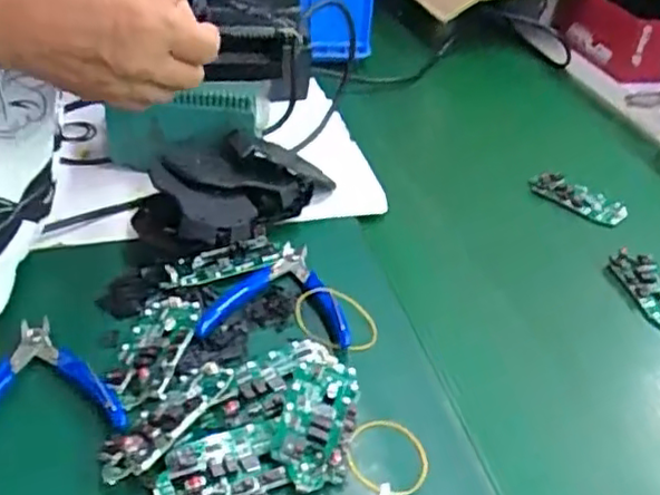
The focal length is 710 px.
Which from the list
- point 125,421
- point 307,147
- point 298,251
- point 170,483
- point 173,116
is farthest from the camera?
point 307,147

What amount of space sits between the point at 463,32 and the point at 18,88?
0.71 m

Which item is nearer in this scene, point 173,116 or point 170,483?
point 170,483

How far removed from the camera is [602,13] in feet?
3.38

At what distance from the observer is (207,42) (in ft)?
1.28

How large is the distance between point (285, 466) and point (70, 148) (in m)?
0.44

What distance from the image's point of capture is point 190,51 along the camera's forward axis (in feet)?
1.27

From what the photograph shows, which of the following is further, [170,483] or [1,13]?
[170,483]

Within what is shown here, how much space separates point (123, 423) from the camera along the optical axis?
0.45 meters

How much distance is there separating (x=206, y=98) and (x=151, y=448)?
13.44 inches

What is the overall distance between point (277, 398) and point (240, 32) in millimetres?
418

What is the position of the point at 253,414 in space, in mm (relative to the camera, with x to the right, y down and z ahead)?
(-48, 105, 457)

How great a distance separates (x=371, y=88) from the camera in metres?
0.94

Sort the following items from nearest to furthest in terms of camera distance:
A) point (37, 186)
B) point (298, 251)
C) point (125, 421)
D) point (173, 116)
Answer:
point (125, 421) → point (37, 186) → point (298, 251) → point (173, 116)

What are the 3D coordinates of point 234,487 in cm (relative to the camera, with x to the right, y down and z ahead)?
(-5.4, 13.5, 40.9)

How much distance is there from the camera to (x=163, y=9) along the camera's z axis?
36.8 cm

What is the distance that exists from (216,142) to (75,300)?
0.20 meters

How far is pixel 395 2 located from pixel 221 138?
60.2 centimetres

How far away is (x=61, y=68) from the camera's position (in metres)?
0.36

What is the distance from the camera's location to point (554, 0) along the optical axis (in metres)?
1.06

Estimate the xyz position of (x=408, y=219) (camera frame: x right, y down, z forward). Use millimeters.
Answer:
(74, -27, 676)

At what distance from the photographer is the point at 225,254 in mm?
584

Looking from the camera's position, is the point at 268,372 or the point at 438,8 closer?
the point at 268,372
